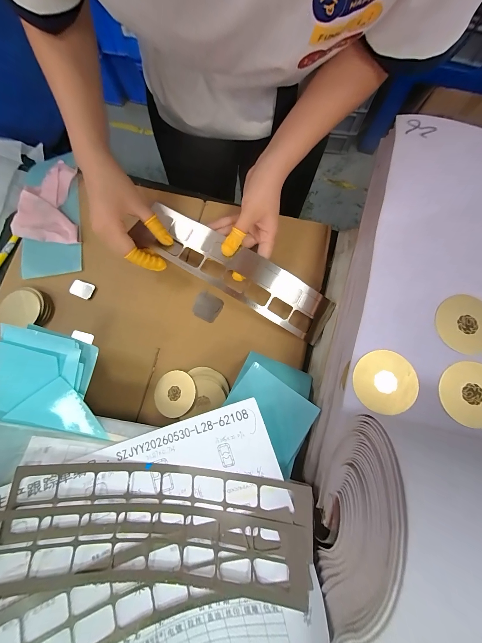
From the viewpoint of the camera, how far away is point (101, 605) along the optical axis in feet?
0.75

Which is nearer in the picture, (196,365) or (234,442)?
(234,442)

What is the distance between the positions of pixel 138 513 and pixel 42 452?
0.13m

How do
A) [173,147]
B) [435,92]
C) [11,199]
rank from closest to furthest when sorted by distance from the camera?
1. [11,199]
2. [173,147]
3. [435,92]

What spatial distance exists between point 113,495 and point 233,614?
0.526ft

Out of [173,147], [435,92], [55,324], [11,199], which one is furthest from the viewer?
[435,92]

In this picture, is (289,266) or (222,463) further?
(289,266)

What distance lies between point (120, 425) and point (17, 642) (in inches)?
7.02

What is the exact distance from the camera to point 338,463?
0.678 feet

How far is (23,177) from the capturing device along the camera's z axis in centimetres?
42.1

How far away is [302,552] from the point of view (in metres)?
0.22

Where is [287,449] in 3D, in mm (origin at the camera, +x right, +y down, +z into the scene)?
(48, 132, 250)

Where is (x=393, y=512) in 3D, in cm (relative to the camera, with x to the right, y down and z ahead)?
(8.6, 10.8, 13.6)

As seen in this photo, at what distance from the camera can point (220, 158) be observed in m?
0.55

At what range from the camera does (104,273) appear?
14.75 inches

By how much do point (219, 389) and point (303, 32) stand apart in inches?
14.79

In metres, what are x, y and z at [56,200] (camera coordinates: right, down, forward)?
(-0.296, -0.195, 0.388)

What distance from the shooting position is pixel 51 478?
25.8cm

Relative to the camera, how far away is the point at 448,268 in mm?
384

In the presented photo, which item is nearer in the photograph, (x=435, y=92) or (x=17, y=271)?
(x=17, y=271)

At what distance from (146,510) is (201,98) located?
1.765ft

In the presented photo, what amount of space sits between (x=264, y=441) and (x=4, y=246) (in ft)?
1.65

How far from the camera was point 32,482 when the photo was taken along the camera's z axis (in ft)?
0.83
